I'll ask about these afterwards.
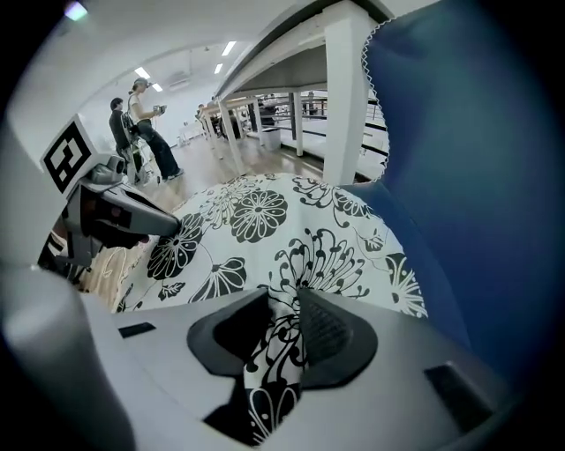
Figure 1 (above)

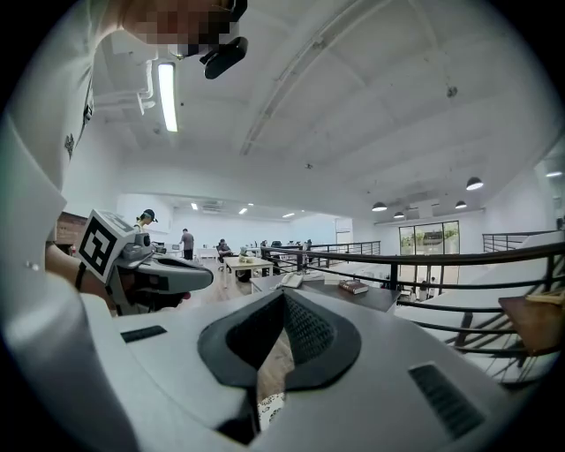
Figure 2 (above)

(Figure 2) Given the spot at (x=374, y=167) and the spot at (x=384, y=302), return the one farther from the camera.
The spot at (x=374, y=167)
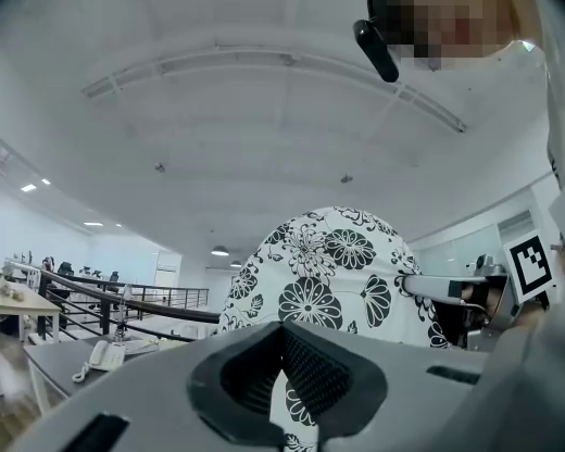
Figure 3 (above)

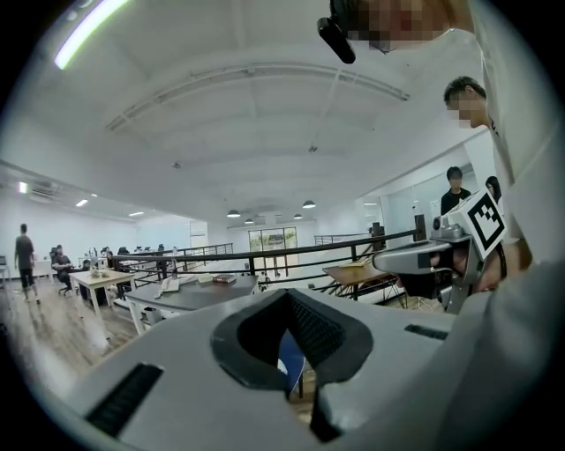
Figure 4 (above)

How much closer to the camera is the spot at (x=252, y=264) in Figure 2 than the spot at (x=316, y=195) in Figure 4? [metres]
3.96 m
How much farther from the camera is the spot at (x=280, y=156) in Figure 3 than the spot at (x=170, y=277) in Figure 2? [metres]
2.90 m
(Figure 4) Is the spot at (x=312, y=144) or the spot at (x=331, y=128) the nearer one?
The spot at (x=331, y=128)
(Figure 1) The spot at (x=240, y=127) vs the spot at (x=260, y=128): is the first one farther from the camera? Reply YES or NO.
YES
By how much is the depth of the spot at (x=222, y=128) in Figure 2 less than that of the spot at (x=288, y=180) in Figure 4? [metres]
3.11 m
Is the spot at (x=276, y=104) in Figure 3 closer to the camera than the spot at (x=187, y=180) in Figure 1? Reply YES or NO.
NO
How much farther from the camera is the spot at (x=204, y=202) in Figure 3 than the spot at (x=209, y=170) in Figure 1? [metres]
2.97 m
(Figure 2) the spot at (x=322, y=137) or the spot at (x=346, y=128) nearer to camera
The spot at (x=346, y=128)
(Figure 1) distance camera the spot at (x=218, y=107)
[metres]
1.30 m
